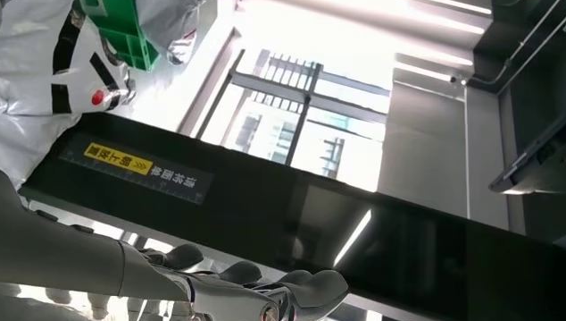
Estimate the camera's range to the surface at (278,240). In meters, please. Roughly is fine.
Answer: 0.47 m.
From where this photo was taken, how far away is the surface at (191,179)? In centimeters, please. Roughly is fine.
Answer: Approximately 50 cm.
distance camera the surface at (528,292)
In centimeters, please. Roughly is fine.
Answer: The depth is 48 cm.
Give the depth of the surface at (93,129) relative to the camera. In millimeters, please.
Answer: About 524 mm.
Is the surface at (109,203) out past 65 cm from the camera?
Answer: Nope.
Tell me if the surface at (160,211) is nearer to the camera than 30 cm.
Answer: Nope.
